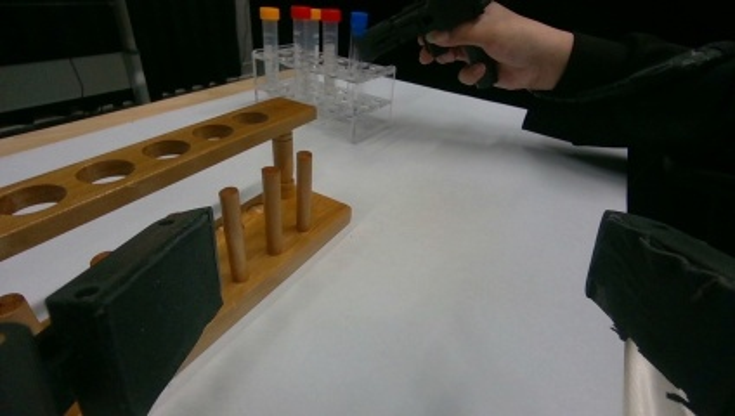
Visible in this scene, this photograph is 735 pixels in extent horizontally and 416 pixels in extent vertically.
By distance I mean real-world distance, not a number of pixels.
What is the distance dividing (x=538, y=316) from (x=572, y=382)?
1.69 inches

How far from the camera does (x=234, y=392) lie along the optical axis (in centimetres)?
17.5

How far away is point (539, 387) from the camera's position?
0.190 m

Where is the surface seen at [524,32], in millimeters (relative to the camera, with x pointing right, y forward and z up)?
(149, 355, 168)

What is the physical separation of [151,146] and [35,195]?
0.177ft

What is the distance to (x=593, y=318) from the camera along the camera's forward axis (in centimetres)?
23.2

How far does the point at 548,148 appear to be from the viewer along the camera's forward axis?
0.456 metres

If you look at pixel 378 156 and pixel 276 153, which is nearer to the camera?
pixel 276 153

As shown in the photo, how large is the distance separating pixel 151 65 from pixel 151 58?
38mm

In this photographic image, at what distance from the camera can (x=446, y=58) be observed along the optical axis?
1.324ft

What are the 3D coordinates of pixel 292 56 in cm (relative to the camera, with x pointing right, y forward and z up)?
(-9.2, 45.8, 18.6)

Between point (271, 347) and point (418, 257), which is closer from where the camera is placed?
point (271, 347)

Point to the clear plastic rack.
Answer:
(359,97)

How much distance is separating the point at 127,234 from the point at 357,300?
0.170 meters

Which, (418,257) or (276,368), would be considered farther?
(418,257)

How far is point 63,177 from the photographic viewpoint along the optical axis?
0.159 meters

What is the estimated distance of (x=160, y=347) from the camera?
2.61 inches

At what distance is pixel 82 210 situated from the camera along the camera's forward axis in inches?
5.83
